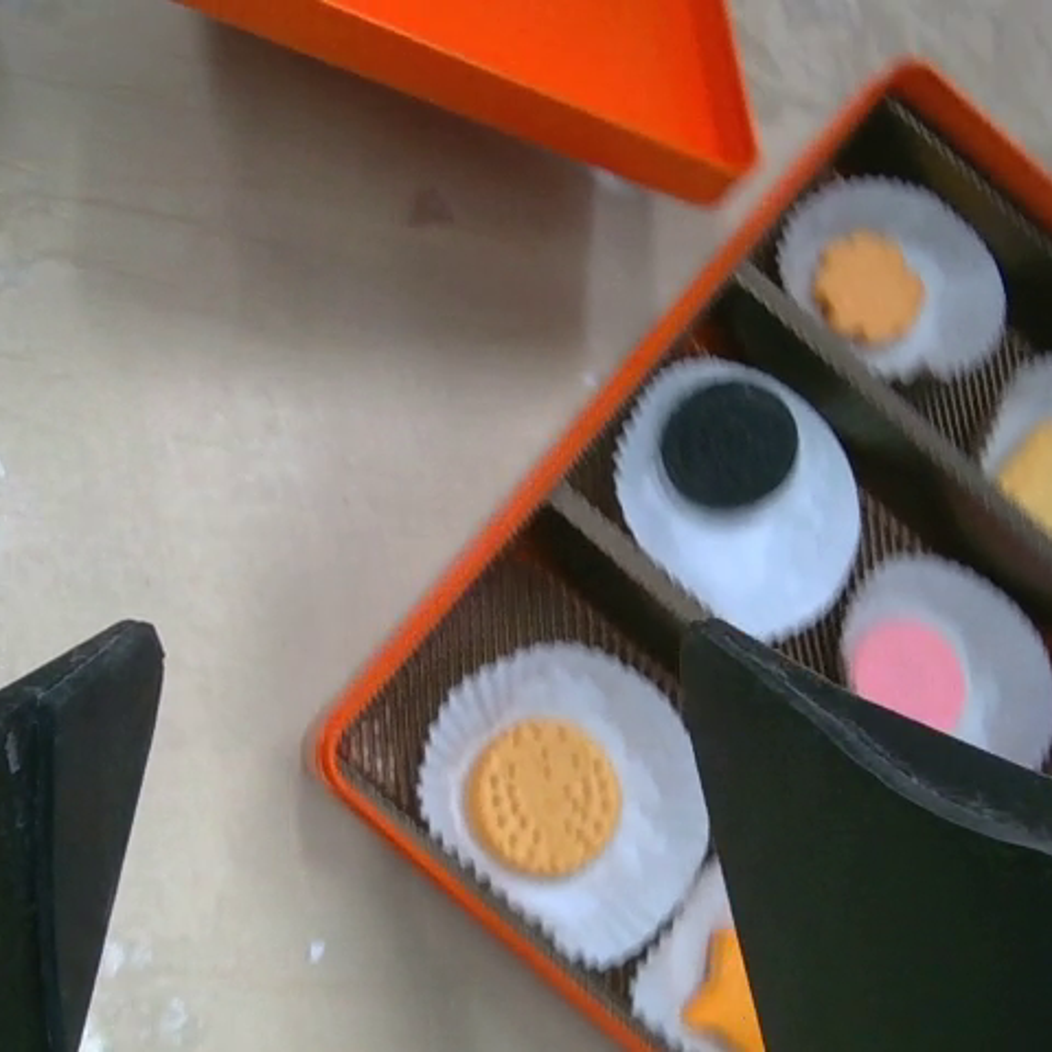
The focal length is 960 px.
Would the boxed cookie make it through a 10 cm-wide passage? Write 1 for yes and 0 for no.
1
I want to know how far the boxed cookie at pixel x=546, y=796 is from the orange box at pixel x=513, y=529. No need to be exact.
The actual distance between the boxed cookie and the orange box is close to 9 cm.
camera to the orange box distance pls
No need to be exact.
Relative to the camera, the orange box sits at a depth of 27 cm.
Please tell me the depth of the boxed cookie as seen from the camera. No need to be exact.
In this image, the depth of the boxed cookie is roughly 29 cm.
